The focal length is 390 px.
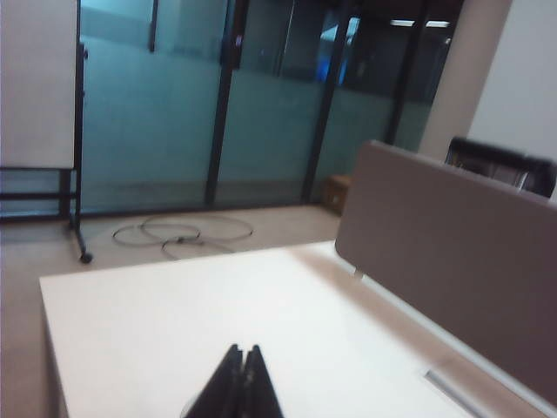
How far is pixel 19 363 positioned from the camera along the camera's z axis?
5.175ft

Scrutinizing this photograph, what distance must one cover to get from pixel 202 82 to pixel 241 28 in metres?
0.519

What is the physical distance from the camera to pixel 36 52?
5.932 ft

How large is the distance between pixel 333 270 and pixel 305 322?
0.903 ft

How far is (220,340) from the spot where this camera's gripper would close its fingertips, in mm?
672

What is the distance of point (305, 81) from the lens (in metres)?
3.576

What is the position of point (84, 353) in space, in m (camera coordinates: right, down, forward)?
(-0.317, 0.232, 0.635)

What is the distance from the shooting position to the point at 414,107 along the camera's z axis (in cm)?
427.2

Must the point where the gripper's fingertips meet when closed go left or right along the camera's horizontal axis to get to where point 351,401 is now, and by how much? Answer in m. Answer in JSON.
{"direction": "right", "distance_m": 0.119}

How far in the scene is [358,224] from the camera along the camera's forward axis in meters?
1.023

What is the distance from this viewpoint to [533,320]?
70.2cm

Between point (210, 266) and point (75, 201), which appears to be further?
point (75, 201)

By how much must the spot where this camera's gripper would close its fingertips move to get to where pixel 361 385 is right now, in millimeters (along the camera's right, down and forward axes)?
(143, 269, 589)

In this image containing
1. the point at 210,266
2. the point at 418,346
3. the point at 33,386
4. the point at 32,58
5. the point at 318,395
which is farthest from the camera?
the point at 32,58

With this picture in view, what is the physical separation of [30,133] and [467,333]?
79.73 inches

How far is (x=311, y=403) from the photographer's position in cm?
62.5

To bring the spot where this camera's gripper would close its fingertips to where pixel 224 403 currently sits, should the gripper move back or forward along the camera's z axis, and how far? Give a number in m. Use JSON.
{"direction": "back", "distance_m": 0.017}

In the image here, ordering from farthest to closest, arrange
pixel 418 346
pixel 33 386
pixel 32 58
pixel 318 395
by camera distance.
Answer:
pixel 32 58 → pixel 33 386 → pixel 418 346 → pixel 318 395

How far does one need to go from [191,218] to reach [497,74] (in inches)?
91.34

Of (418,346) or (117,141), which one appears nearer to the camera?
(418,346)

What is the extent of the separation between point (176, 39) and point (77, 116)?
1.105m

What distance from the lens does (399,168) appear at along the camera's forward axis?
902 mm

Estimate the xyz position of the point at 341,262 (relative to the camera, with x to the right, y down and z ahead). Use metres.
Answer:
(0.167, 0.158, 1.137)

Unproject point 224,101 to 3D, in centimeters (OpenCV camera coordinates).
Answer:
(-46.7, -84.7, 316.0)

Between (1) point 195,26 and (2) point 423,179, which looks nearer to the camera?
(2) point 423,179

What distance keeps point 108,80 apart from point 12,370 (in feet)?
6.027

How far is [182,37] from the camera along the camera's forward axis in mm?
2813
